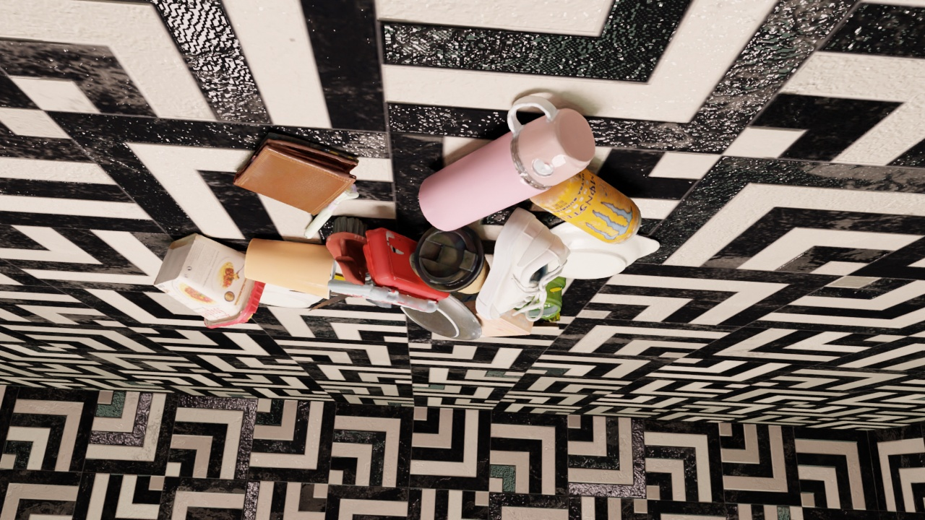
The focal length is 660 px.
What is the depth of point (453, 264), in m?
0.849
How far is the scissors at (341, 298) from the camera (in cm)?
100.9
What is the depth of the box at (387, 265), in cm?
89.5
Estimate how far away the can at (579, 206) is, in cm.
71.2
